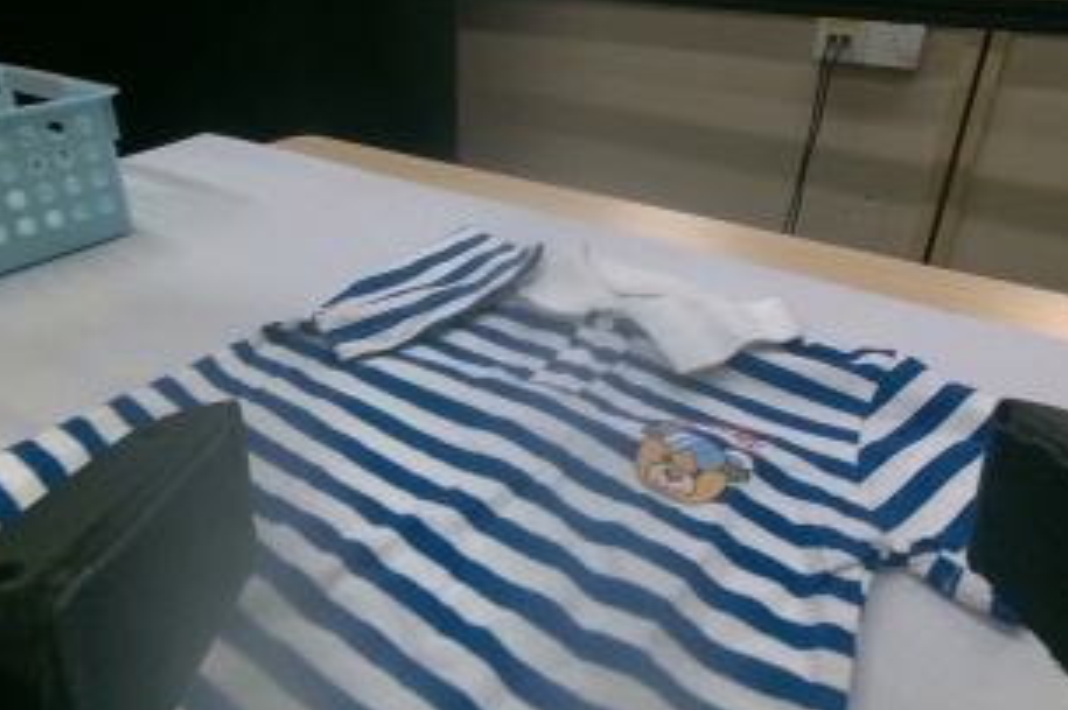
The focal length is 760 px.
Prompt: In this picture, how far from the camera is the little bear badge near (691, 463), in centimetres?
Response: 26.3

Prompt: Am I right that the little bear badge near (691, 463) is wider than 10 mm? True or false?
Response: true

